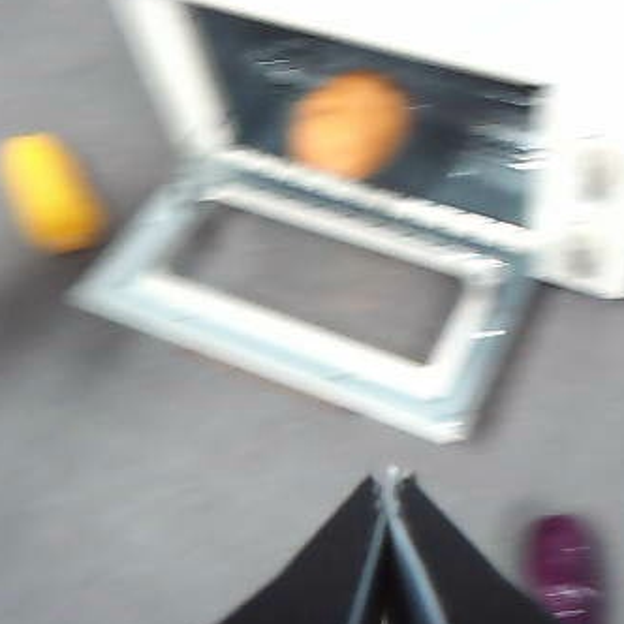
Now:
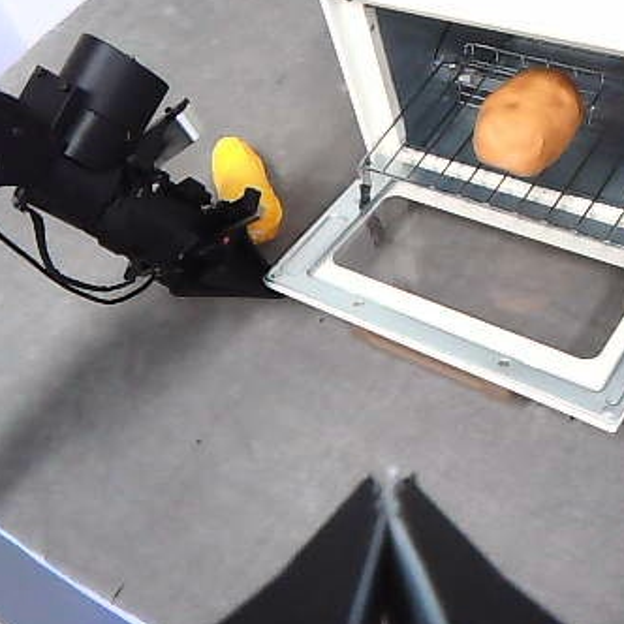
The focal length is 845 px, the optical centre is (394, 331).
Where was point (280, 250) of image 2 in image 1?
[90, 262]
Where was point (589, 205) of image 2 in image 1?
[417, 210]
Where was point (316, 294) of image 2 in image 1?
[133, 308]
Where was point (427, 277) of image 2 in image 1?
[254, 287]
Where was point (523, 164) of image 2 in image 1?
[349, 169]
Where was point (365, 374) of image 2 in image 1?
[192, 394]
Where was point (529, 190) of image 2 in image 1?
[356, 195]
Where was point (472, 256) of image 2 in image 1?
[301, 263]
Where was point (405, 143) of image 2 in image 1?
[223, 145]
